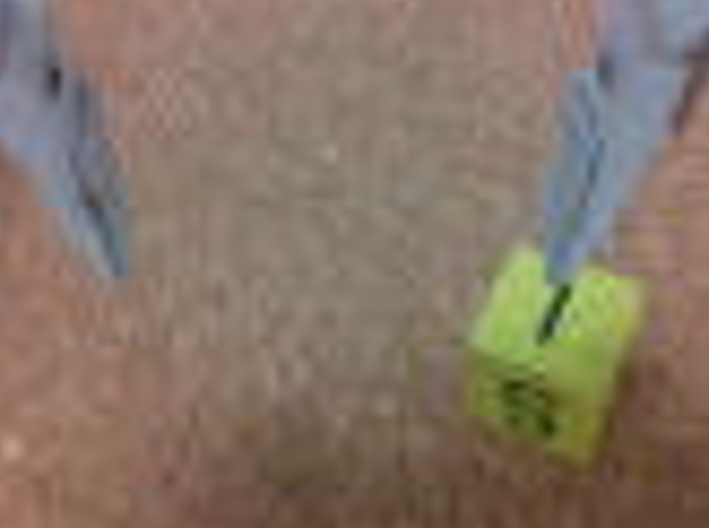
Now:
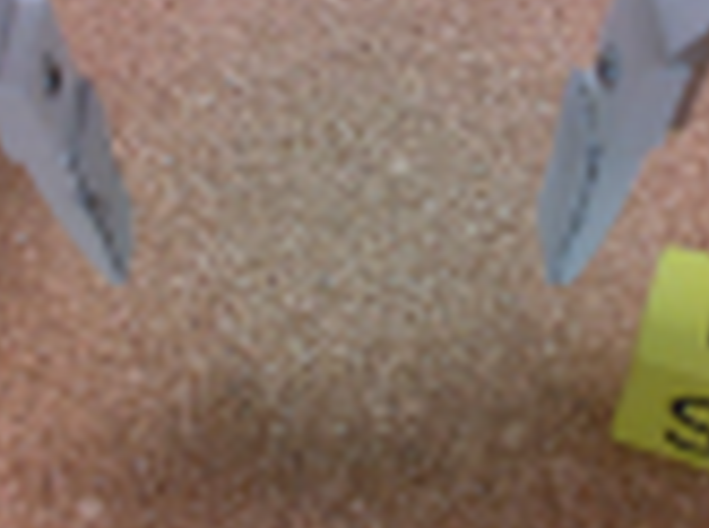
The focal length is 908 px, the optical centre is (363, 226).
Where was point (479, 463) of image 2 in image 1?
[344, 421]
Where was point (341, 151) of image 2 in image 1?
[281, 133]
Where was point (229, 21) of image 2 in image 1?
[203, 4]
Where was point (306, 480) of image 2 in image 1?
[195, 425]
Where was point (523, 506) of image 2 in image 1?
[373, 461]
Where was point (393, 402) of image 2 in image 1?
[281, 363]
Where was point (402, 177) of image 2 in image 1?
[330, 160]
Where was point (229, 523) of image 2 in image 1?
[123, 457]
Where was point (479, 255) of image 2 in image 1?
[384, 236]
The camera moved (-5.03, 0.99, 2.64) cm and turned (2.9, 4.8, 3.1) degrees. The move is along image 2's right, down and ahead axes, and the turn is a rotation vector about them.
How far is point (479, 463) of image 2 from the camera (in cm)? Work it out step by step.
Same point in image 1: (344, 421)
Lens distortion: small
Without the rotation = (344, 421) rotated by (-2.9, -4.8, -3.1) degrees = (279, 474)
Disparity in x = 279 - 479 = -200 px
Pixels from centre = 279 - 363 = -84 px
Depth = (focal length * move right - pixels from centre * move ahead) / disparity = (908 * (-5.03) - (-84) * 2.64) / (-200) = (-4567.24 - (-221.76)) / (-200) = -4345.48 / (-200) = 21.7 cm
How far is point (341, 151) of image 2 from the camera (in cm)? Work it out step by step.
Same point in image 1: (281, 133)
Lens distortion: small
Without the rotation = (281, 133) rotated by (-2.9, -4.8, -3.1) degrees = (200, 185)
Disparity in x = 200 - 341 = -141 px
Pixels from centre = 200 - 363 = -163 px
Depth = (focal length * move right - pixels from centre * move ahead) / disparity = (908 * (-5.03) - (-163) * 2.64) / (-141) = (-4567.24 - (-430.32)) / (-141) = -4136.92 / (-141) = 29.3 cm
